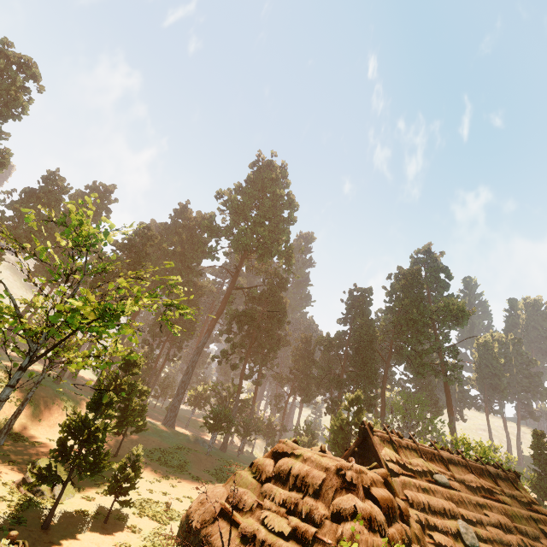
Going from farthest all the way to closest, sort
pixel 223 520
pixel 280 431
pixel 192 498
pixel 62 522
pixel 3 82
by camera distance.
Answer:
pixel 280 431, pixel 3 82, pixel 192 498, pixel 62 522, pixel 223 520

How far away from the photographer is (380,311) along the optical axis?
227 ft

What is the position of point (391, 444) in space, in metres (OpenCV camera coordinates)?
(6.47, 9.37, 14.95)

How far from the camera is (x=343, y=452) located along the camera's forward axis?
30453mm

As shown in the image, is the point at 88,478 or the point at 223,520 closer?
the point at 223,520

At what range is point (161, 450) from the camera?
97.6ft

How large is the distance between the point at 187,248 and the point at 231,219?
10.5 meters

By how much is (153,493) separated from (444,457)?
65.6ft

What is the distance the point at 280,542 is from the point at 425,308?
60.2 m

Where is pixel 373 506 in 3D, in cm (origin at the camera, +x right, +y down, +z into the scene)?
(280, 655, 769)

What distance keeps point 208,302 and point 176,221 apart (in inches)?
929

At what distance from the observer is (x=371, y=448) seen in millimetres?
14359

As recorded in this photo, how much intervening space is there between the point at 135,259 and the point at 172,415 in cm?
2354

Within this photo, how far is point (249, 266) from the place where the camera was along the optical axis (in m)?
58.3

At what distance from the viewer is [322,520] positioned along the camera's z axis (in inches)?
296

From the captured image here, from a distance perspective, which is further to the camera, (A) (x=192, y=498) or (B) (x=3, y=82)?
(B) (x=3, y=82)

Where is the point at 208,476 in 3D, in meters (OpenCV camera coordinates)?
(-6.64, 20.62, 27.78)

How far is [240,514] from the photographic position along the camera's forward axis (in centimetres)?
826

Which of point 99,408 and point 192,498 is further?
point 192,498

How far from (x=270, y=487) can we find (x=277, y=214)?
46.2 meters

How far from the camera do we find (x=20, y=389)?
26141 mm

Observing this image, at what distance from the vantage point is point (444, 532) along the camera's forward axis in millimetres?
11672

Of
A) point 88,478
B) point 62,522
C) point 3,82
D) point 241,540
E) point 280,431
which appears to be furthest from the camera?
point 280,431
